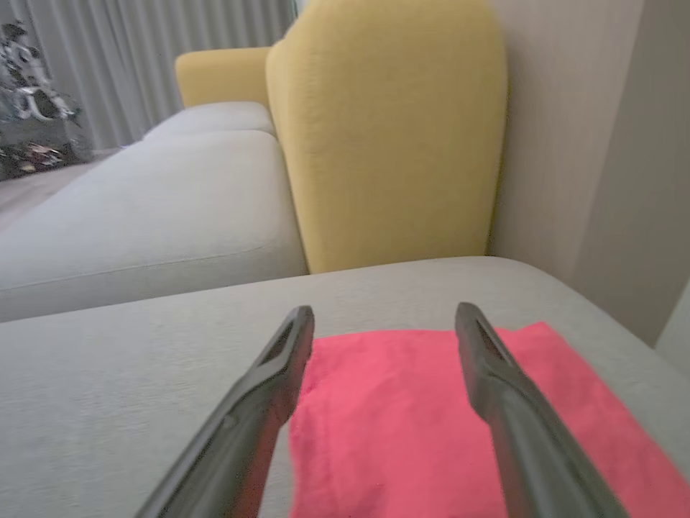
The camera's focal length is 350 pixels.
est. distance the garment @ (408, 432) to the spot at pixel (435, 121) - 41.7 centimeters
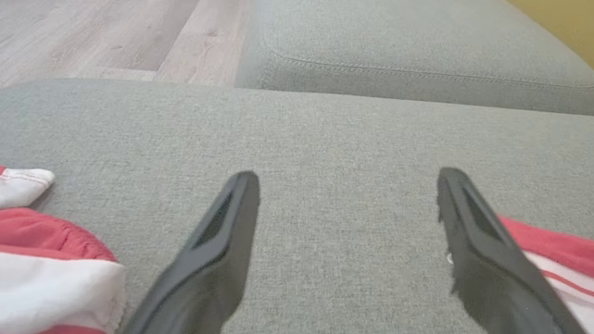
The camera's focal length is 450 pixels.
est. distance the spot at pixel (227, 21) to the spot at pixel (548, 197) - 154.7 centimeters
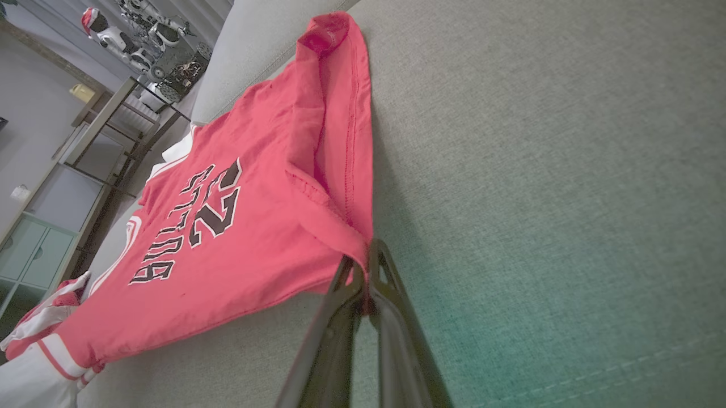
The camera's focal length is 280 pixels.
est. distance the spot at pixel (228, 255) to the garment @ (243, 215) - 3.4 centimeters
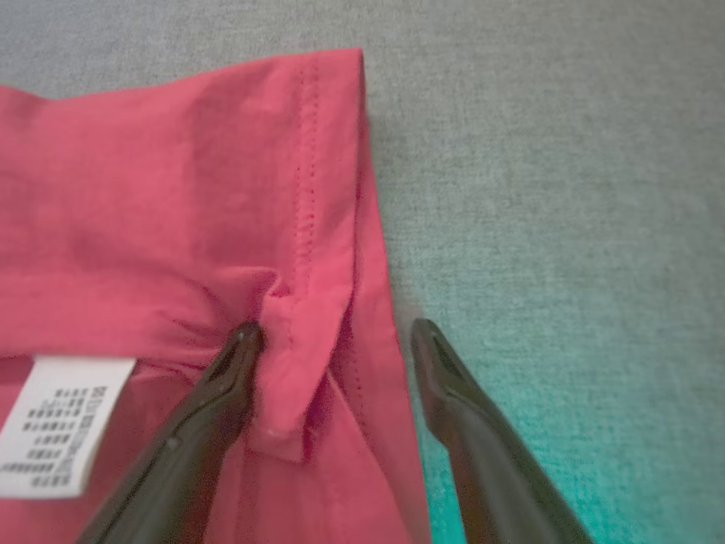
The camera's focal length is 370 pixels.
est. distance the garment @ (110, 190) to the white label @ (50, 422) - 6.0 centimeters
